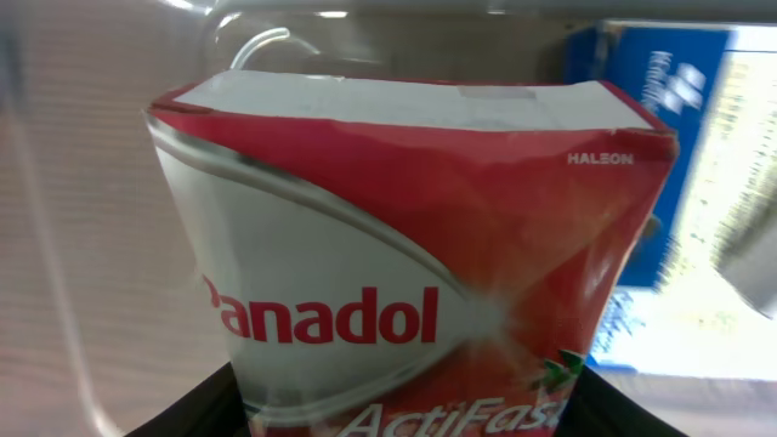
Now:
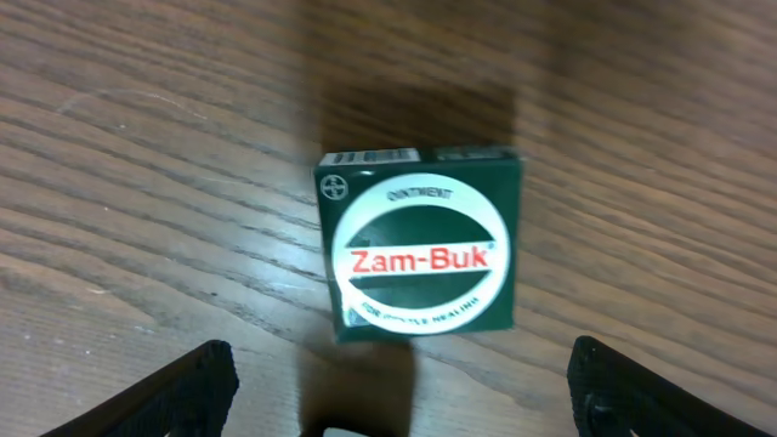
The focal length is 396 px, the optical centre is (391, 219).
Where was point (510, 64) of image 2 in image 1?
out of view
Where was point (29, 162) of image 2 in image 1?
out of view
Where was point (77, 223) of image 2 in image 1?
out of view
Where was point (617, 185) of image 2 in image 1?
out of view
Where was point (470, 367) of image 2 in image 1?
out of view
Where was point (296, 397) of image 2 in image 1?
out of view
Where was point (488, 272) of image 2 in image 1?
out of view
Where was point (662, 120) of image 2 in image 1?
out of view
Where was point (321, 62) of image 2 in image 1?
out of view
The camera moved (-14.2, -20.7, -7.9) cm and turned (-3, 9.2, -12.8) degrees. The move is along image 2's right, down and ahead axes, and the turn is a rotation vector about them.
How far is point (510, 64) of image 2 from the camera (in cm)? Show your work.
Same point in image 1: out of view, so can't triangulate
Depth ≈ 13.2 cm
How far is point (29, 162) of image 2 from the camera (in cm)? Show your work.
Same point in image 1: out of view, so can't triangulate
Depth ≈ 14.4 cm
